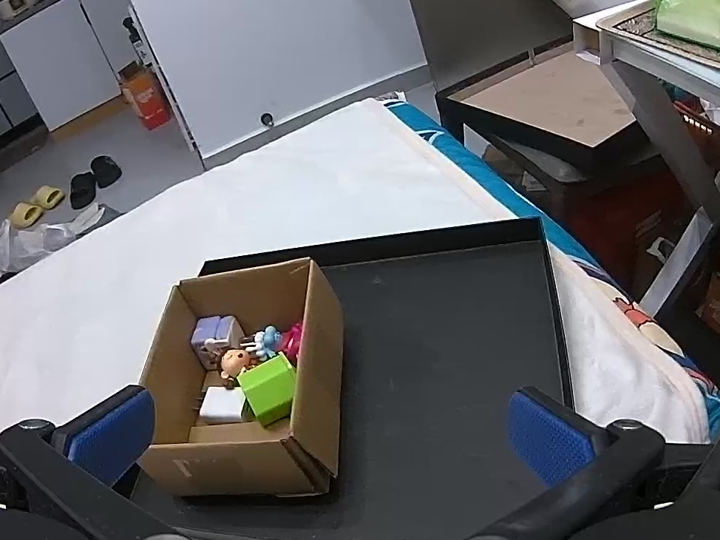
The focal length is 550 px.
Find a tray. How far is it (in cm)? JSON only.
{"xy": [431, 465], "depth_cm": 42.4}
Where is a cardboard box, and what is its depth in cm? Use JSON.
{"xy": [291, 455], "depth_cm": 37.6}
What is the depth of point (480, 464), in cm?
41.1
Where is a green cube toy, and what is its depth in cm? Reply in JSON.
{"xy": [270, 382], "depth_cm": 46.2}
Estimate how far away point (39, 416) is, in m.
0.60
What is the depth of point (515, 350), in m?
0.48
